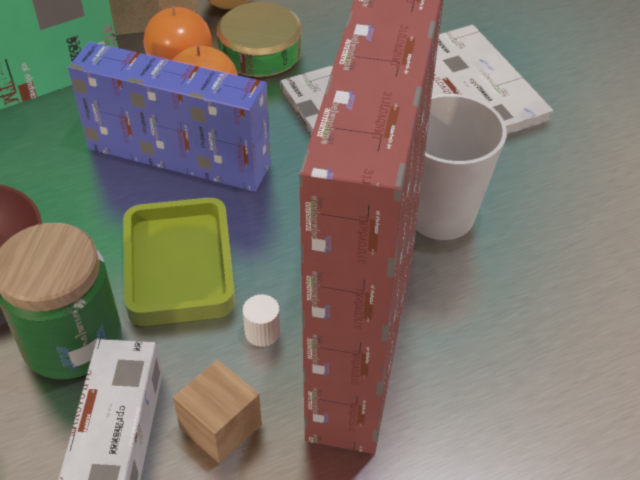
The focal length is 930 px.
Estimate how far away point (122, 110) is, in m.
0.809
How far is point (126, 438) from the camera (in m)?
0.623
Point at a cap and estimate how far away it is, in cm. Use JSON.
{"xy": [261, 320], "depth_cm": 70.0}
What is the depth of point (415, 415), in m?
0.681
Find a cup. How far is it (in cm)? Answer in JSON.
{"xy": [457, 181], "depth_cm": 72.6}
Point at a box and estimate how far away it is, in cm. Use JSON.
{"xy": [363, 214], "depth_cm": 47.6}
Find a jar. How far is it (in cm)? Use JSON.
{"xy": [56, 298], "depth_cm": 62.9}
